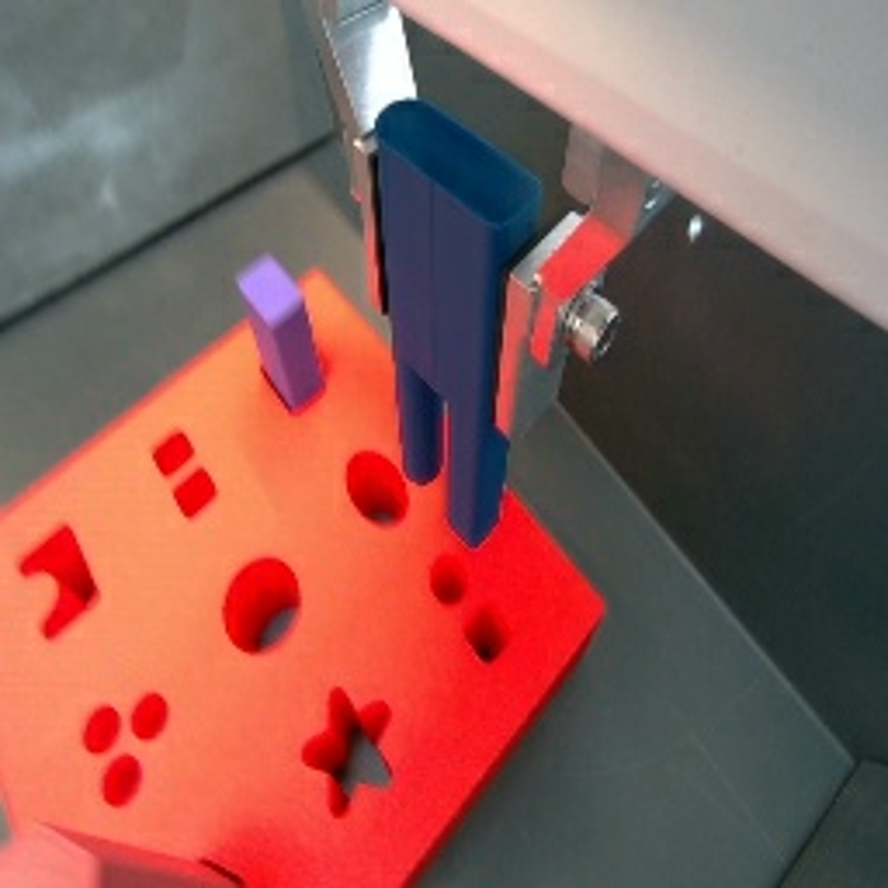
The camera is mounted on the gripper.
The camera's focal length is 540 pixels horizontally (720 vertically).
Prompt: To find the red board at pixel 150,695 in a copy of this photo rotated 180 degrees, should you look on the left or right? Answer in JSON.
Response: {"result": "right"}

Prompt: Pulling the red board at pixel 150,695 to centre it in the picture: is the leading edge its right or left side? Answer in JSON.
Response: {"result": "right"}

